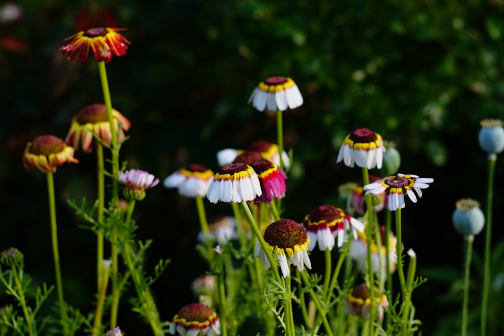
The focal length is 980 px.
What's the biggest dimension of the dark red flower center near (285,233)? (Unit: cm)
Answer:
3
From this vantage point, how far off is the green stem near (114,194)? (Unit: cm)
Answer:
72
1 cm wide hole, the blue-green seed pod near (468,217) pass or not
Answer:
no
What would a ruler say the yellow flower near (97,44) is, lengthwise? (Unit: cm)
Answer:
5
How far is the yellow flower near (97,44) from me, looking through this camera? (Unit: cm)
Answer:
69
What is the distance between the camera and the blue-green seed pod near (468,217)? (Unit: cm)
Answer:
71
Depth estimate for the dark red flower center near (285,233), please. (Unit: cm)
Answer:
61
